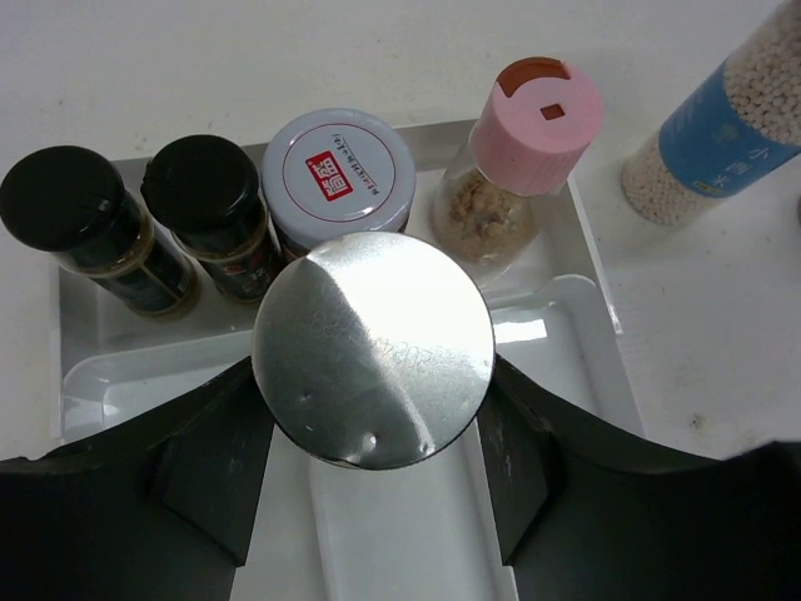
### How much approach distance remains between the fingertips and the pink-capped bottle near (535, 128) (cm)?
9.5 cm.

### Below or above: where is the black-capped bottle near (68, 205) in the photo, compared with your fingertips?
Above.

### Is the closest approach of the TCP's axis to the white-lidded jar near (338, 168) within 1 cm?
No.

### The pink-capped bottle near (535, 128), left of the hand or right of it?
Right.

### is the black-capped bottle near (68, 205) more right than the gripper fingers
No.

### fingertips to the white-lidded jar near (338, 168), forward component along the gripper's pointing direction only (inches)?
3.3 in.

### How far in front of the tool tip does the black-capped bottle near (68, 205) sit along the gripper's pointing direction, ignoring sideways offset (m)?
0.052 m.

